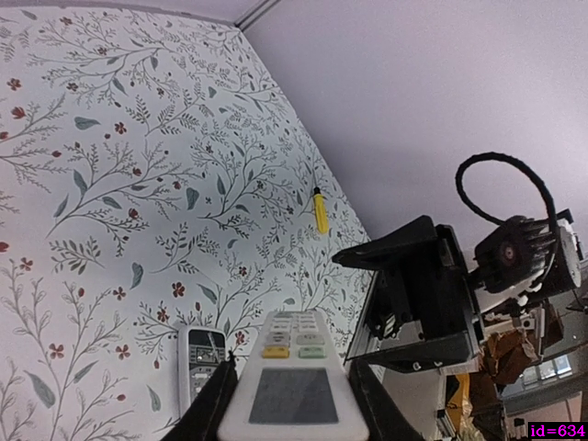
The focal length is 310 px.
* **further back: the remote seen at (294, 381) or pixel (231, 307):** pixel (231, 307)
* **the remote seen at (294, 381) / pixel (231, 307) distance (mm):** 292
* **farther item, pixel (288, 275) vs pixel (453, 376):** pixel (453, 376)
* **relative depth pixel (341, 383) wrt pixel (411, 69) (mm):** -569
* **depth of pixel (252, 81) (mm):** 630
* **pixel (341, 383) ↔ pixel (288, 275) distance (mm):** 390
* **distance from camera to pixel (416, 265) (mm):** 240
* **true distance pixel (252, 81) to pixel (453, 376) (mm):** 1265
